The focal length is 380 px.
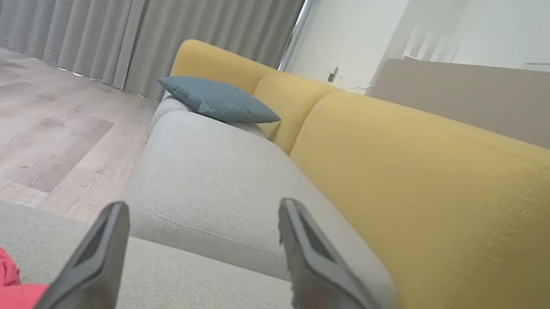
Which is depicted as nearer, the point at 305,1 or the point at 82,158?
the point at 82,158

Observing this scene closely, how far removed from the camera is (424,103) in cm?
160.3

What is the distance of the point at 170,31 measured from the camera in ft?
11.57

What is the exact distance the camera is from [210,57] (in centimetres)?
286.4

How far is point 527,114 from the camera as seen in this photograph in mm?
1157

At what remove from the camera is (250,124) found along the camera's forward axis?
207.9 centimetres

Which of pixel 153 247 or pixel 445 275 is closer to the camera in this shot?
pixel 153 247

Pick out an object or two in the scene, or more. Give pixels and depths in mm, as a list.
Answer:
- blue pillow (216,100): 1744 mm

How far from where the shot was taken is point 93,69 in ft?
11.19

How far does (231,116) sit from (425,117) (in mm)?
880

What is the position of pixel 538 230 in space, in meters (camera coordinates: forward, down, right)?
(0.718, 0.131, 0.442)

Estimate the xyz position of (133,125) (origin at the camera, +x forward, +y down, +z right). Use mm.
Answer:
(2432, -196, -935)

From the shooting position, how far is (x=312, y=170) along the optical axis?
1.49 m

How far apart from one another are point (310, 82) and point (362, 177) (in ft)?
3.21

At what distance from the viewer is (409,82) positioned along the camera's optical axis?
1746mm

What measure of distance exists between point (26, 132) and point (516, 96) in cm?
182.4

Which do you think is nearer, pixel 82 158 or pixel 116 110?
pixel 82 158

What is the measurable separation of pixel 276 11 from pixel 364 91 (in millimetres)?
2004
